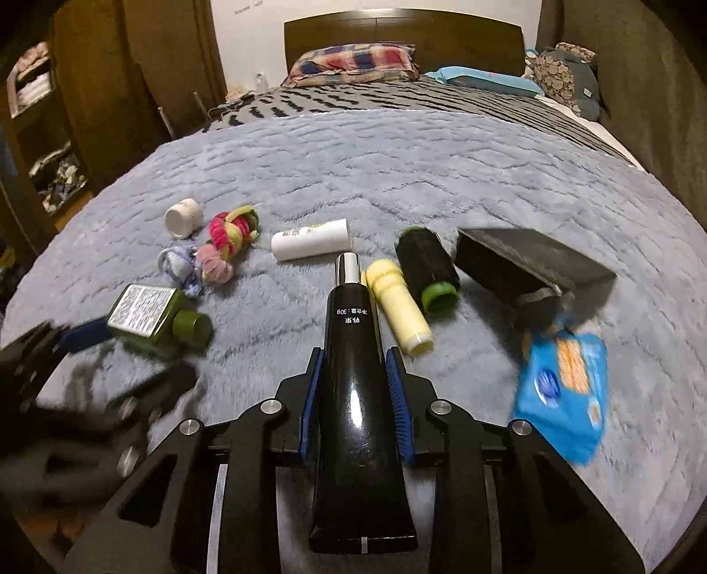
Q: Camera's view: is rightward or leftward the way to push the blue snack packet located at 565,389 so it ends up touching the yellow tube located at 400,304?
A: Leftward
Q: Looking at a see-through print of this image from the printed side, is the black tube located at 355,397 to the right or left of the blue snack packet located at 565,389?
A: Left
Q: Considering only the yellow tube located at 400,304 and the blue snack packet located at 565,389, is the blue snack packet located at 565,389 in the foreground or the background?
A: The foreground
